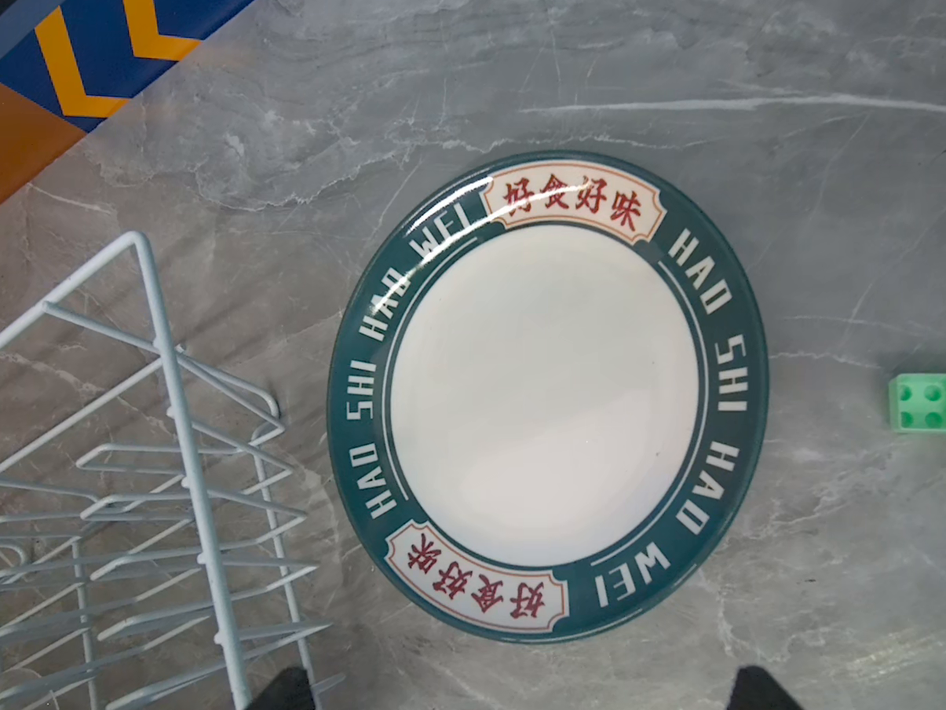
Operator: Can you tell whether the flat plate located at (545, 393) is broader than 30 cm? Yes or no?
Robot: no
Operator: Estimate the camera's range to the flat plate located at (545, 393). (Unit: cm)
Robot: 24.6 cm
